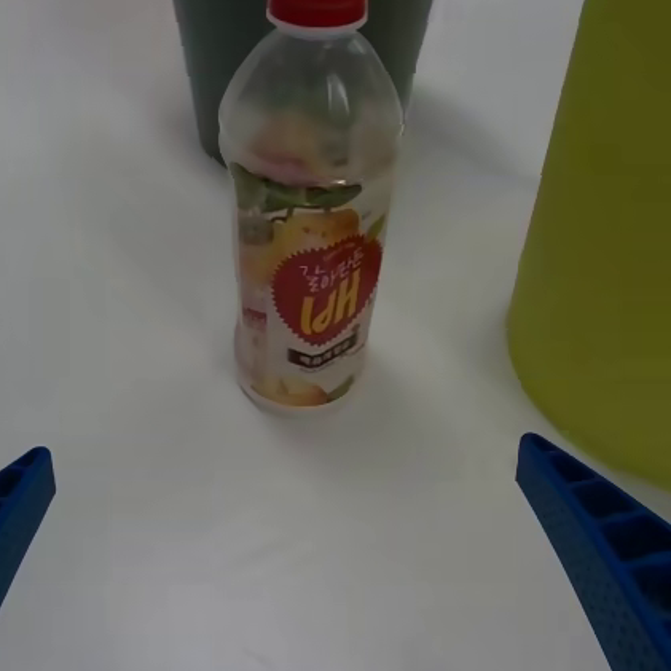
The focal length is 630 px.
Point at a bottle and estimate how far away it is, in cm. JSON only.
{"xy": [311, 137], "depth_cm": 20.6}
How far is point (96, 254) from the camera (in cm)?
39.0
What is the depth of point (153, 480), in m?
0.280
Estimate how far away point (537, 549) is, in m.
0.266
